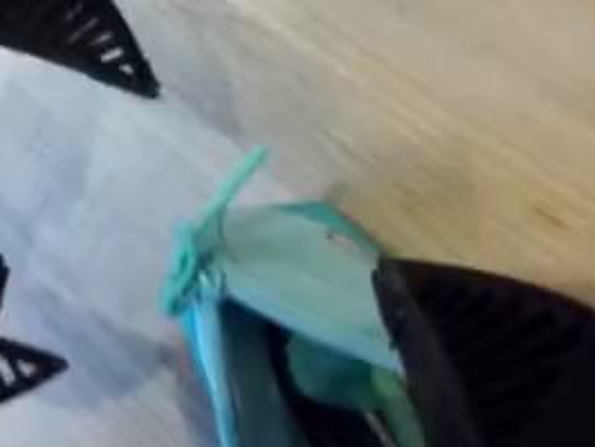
The spot at 304,320 sits 25.9 cm from the camera.
In this image, the depth of the spot at 571,138 is roughly 32.8 cm.
Measured from the camera, the spot at 90,398 is 35.8 cm away.
